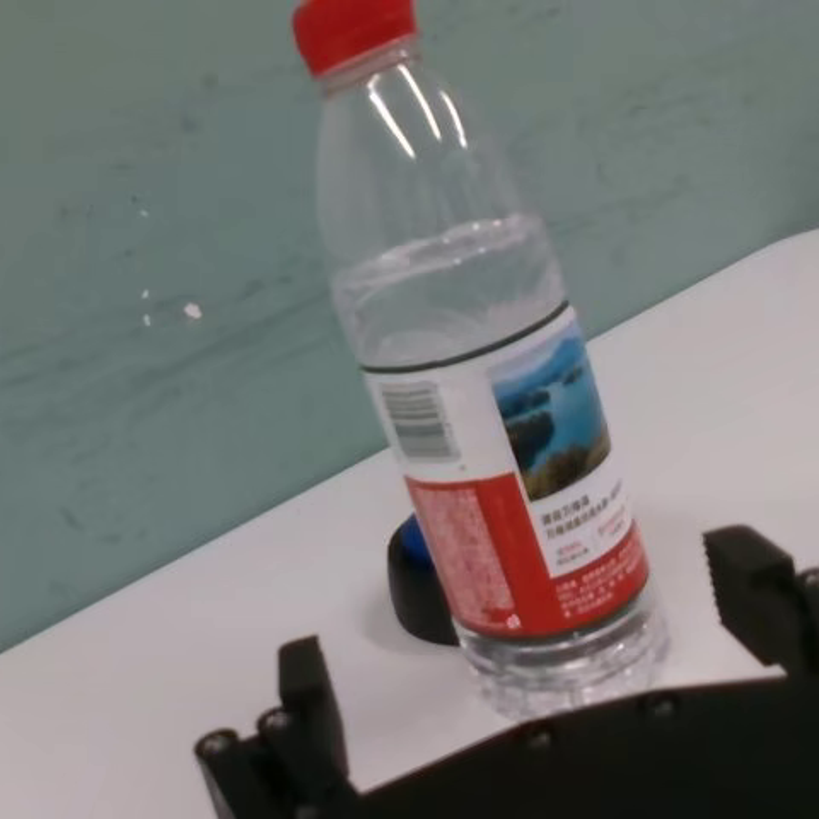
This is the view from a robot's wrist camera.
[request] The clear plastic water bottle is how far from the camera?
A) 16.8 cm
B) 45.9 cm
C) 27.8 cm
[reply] C)
